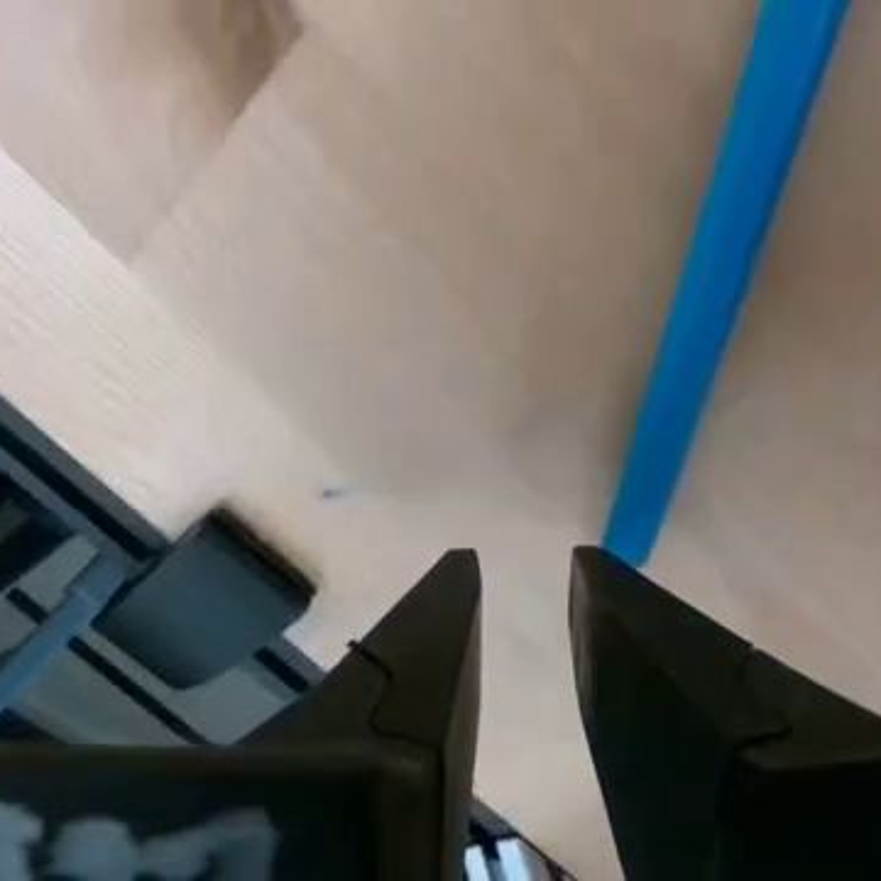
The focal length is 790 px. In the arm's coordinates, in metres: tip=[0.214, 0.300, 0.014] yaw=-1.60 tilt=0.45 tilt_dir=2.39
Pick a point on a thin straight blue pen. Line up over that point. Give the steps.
Thin straight blue pen: at (661, 444)
Spot straight below the gripper: (546, 500)
Error right in the picture ~ 0.015 m
Error up in the picture ~ 0.016 m
Picture right, in the arm's axes = (cos(yaw), sin(yaw)) = (cos(-1.60), sin(-1.60)) = (-0.029, -1.000)
Picture up, in the arm's axes = (-sin(yaw), cos(yaw)) = (1.000, -0.029)
Move = error right * picture right + error up * picture up = 0.015 * (-0.029, -1.000) + 0.016 * (1.000, -0.029) = (0.016, -0.015) m
New position = tip + move = (0.214, 0.300) + (0.016, -0.015) = (0.230, 0.285) m
Length of the move = sqrt(0.016**2 + (-0.015)**2) = 0.022 m
Lined up already (within 0.02 m)? 0.022 >= 0.02, so no
